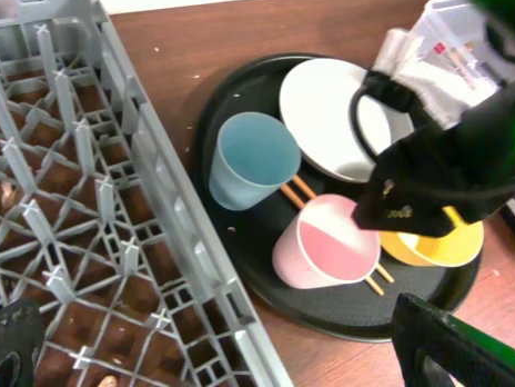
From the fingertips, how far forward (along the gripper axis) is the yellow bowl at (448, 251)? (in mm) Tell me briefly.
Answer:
Looks like 254 mm.
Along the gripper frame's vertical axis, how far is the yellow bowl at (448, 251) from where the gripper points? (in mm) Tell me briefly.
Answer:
Move the gripper 166 mm down.
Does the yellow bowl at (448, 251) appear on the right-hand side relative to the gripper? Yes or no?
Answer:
yes
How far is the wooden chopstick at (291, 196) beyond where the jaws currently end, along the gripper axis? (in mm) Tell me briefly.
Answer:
286 mm more.
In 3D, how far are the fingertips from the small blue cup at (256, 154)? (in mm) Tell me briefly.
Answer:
Looks like 282 mm.
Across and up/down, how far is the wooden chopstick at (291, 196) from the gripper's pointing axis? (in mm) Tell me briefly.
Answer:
Move the gripper 79 mm right and 113 mm down.
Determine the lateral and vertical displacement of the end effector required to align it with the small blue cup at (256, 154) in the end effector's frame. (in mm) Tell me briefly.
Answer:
Go 38 mm right and 59 mm down.
